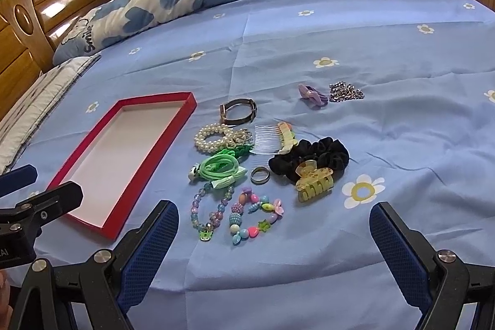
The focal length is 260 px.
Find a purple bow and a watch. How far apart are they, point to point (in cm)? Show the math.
Purple bow: pixel (311, 92), depth ≈ 38.7 cm
Watch: pixel (237, 111), depth ≈ 41.0 cm
Offset across the image ≈ 11.9 cm
Depth offset = 41.0 - 38.7 = 2.3 cm
Total distance = √(offset across the image² + depth offset²) = √(11.9² + 2.3²) = 12.1 cm
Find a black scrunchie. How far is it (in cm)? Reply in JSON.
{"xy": [317, 159], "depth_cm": 27.8}
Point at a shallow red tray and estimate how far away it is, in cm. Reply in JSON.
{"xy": [167, 134], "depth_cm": 36.9}
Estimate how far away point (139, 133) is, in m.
0.417
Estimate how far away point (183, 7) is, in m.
0.902
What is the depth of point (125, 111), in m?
0.487
